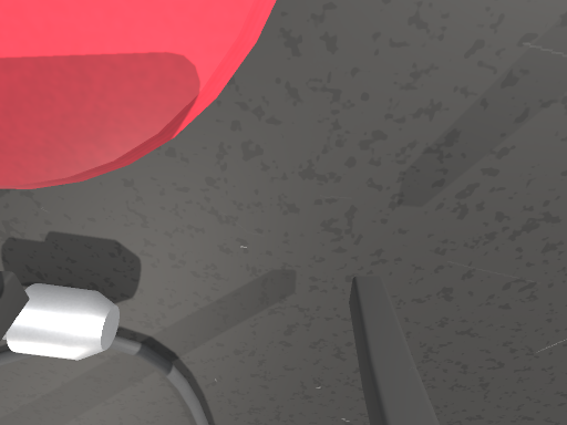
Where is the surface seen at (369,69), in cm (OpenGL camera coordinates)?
(1.7, 2.9, -7.8)

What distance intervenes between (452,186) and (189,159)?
0.064 m

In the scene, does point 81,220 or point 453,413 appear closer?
point 81,220

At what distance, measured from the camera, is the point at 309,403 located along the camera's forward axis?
16.5 cm

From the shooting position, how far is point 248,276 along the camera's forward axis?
0.118 meters

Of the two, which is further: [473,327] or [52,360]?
[52,360]

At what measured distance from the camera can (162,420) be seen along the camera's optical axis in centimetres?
18.2

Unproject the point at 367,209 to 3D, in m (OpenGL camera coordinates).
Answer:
(0.022, 0.001, -0.100)

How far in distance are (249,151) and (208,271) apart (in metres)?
0.044

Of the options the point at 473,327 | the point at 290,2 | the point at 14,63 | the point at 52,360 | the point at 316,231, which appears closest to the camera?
the point at 14,63

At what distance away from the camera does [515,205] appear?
0.097 m

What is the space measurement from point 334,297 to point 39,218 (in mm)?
89

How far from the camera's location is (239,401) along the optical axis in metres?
0.167

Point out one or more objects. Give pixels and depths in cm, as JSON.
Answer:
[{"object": "plug", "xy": [63, 323], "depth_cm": 11.0}]

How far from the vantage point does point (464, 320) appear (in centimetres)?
12.5

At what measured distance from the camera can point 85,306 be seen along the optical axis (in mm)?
114

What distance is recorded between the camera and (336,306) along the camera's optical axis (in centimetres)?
12.4
